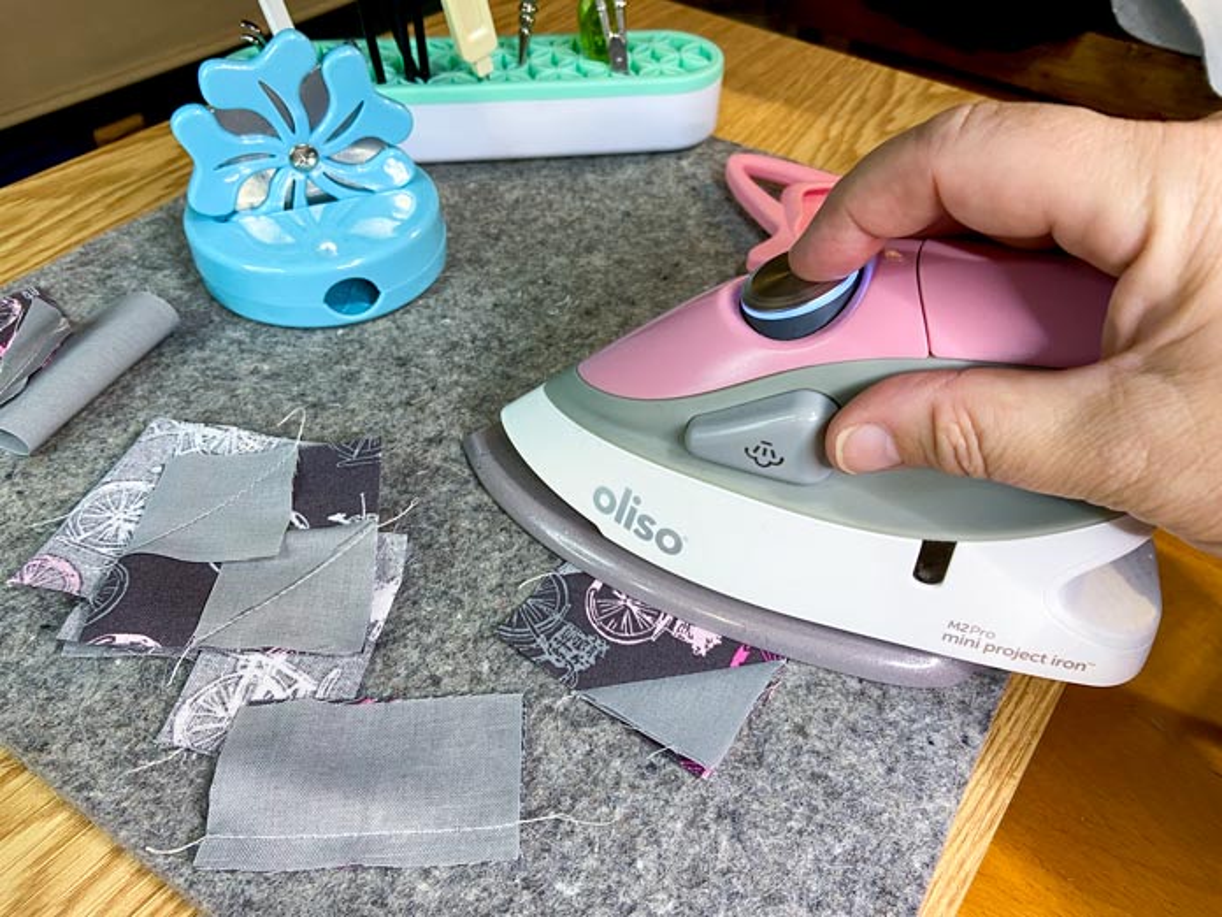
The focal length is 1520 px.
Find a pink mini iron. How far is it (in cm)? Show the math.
Pixel: (768, 492)
Endpoints: (531, 392), (1152, 545)
Span in the image = √((1152 - 531)² + (545 - 392)²) = 640 px
True span ≈ 13.6 cm
Depth = focal length × true span / span in the image = 1520 × 13.6 / 640 = 32.3 cm
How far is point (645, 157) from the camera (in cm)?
48.4
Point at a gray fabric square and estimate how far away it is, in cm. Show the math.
Pixel: (367, 786)
Endpoints: (209, 803), (518, 768)
Span in the image = √((518 - 209)² + (803 - 768)²) = 311 px
True span ≈ 6.3 cm
Depth = focal length × true span / span in the image = 1520 × 6.3 / 311 = 30.8 cm
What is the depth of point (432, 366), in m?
0.405
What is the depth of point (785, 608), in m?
0.332
